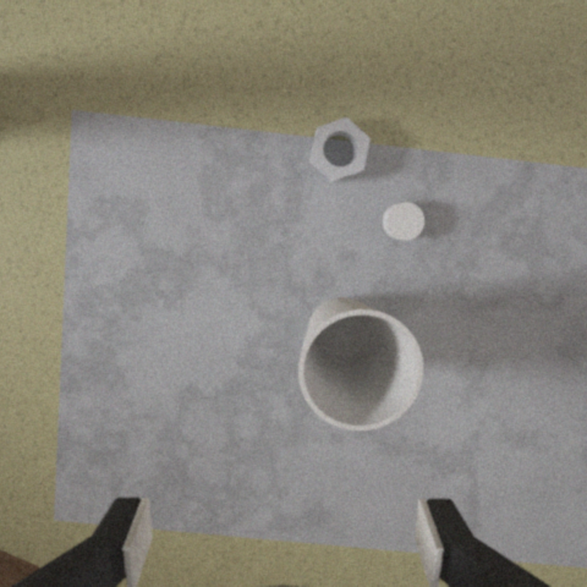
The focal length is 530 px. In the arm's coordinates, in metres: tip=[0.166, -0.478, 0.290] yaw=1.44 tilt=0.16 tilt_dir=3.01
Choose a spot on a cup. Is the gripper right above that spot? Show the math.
Cup: at (358, 366)
Spot straight below the gripper: (285, 337)
Gap right in the image ≈ 0.054 m
Gap up in the image ≈ -0.015 m
Image right, in the arm's axes = (cos(yaw), sin(yaw)) = (cos(1.44), sin(1.44)) = (0.130, 0.991)
Image up, in the arm's axes = (-sin(yaw), cos(yaw)) = (-0.991, 0.130)
Move = gap right × image right + gap up × image up = 0.054 × (0.130, 0.991) + (-0.015) × (-0.991, 0.130) = (0.022, 0.052) m
New position = tip + move = (0.166, -0.478) + (0.022, 0.052) = (0.188, -0.426) m
Length of the move = √(0.022² + 0.052²) = 0.056 m
Lined up (within 0.02 m)? 0.056 ≥ 0.02, so no
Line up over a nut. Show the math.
Nut: at (350, 135)
Spot straight below the gripper: (285, 337)
Gap right in the image ≈ 0.045 m
Gap up in the image ≈ 0.152 m
Image right, in the arm's axes = (cos(yaw), sin(yaw)) = (cos(1.44), sin(1.44)) = (0.130, 0.991)
Image up, in the arm's axes = (-sin(yaw), cos(yaw)) = (-0.991, 0.130)
Move = gap right × image right + gap up × image up = 0.045 × (0.130, 0.991) + 0.152 × (-0.991, 0.130) = (-0.145, 0.064) m
New position = tip + move = (0.166, -0.478) + (-0.145, 0.064) = (0.021, -0.414) m
Length of the move = √((-0.145)² + 0.064²) = 0.158 m
Lined up to begin with (within 0.02 m)? 0.158 ≥ 0.02, so no
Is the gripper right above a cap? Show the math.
Cap: at (404, 220)
Spot straight below the gripper: (285, 337)
Gap right in the image ≈ 0.086 m
Gap up in the image ≈ 0.092 m
Image right, in the arm's axes = (cos(yaw), sin(yaw)) = (cos(1.44), sin(1.44)) = (0.130, 0.991)
Image up, in the arm's axes = (-sin(yaw), cos(yaw)) = (-0.991, 0.130)
Move = gap right × image right + gap up × image up = 0.086 × (0.130, 0.991) + 0.092 × (-0.991, 0.130) = (-0.080, 0.097) m
New position = tip + move = (0.166, -0.478) + (-0.080, 0.097) = (0.086, -0.381) m
Length of the move = √((-0.080)² + 0.097²) = 0.126 m
Lined up (within 0.02 m)? 0.126 ≥ 0.02, so no
